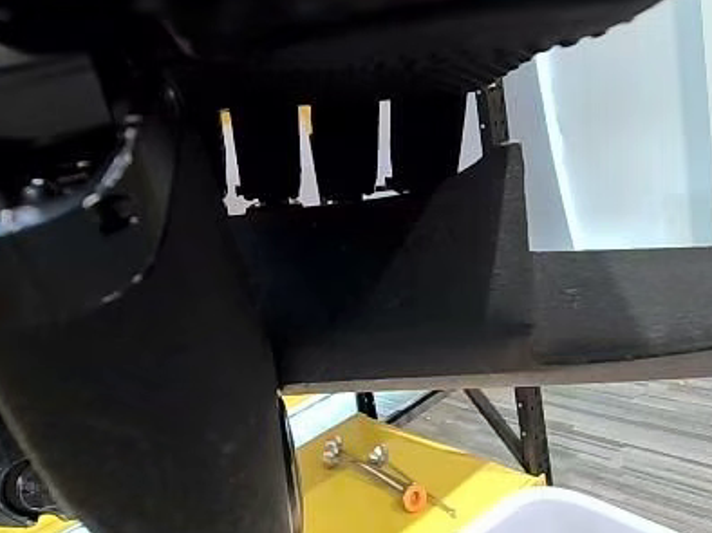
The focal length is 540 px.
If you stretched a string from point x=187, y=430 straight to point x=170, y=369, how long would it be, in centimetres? 0.9 centimetres.
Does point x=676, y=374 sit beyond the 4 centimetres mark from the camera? Yes.
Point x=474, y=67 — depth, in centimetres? 7.2 centimetres.
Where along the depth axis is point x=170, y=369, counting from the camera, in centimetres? 6.2 centimetres.
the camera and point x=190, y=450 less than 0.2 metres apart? Yes.
